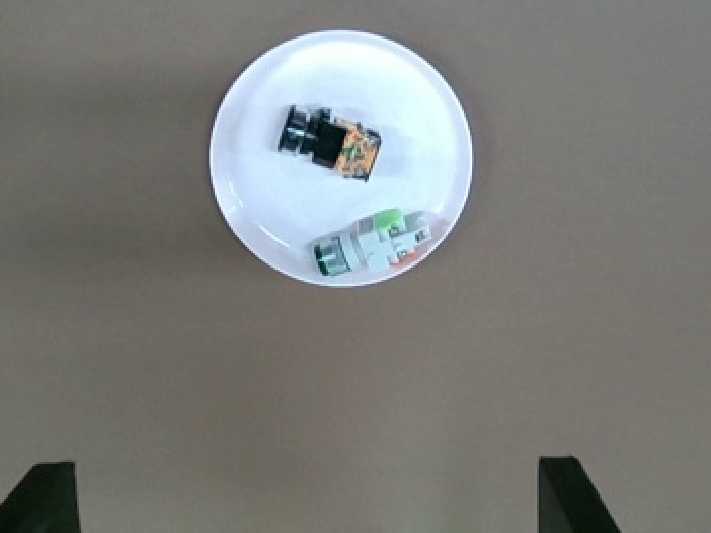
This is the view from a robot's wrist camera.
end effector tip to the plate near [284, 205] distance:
41.4 centimetres
